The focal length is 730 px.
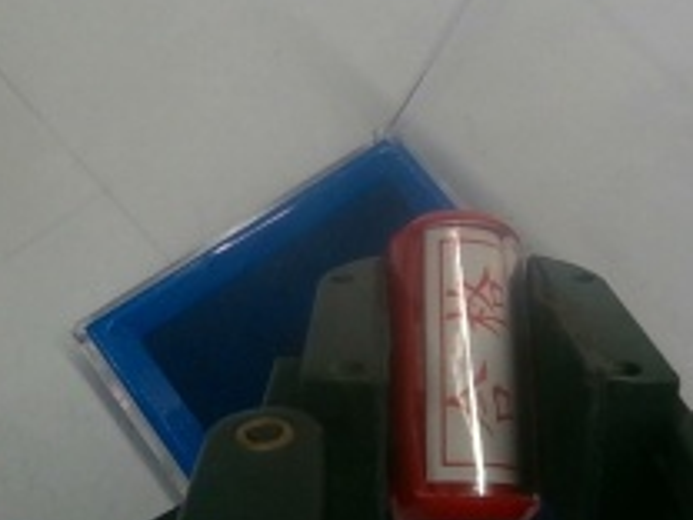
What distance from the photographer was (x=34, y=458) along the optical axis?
0.158m

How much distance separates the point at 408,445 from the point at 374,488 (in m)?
0.014

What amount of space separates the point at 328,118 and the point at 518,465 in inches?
5.02

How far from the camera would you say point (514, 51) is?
0.210 metres

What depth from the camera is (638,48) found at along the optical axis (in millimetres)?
214

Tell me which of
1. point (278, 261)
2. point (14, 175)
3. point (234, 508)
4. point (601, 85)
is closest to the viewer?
point (234, 508)

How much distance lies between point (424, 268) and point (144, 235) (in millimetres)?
97

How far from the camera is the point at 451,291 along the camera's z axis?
99 mm

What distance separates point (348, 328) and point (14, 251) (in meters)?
0.118

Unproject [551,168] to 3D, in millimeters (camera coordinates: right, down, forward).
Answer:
(56, -25, 196)

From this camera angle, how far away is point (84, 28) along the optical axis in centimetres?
20.2

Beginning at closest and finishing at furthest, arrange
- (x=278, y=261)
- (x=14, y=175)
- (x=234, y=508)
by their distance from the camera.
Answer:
(x=234, y=508), (x=278, y=261), (x=14, y=175)

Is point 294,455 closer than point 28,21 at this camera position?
Yes

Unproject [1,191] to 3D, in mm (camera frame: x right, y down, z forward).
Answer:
(-83, -16, 182)

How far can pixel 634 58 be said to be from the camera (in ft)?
0.698

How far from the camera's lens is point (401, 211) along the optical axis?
17.0 cm

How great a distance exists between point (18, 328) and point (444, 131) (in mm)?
117

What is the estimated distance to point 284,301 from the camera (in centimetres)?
16.0

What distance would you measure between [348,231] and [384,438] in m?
0.092

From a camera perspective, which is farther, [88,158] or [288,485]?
[88,158]

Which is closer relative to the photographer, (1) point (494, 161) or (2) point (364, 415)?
(2) point (364, 415)

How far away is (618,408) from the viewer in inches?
2.86

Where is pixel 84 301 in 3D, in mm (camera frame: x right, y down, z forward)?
(-60, 10, 172)
